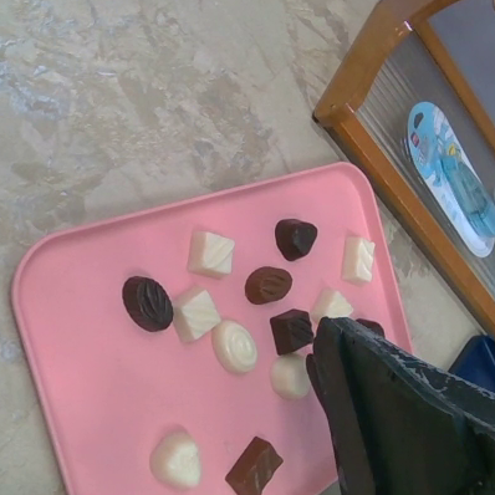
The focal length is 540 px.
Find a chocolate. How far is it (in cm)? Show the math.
Location: (249, 476)
Edge pixels: (237, 494), (272, 446)
Apparent span = √((272 − 237)² + (494 − 446)²) = 59 px
True span ≈ 3.7 cm
Distance = focal length × true span ÷ apparent span = 540 × 3.7 ÷ 59 = 33.9 cm
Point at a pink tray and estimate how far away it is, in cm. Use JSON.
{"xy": [132, 384], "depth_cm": 31.2}
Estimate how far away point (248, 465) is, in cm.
33.9
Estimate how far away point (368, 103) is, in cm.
44.8
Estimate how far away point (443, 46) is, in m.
0.523
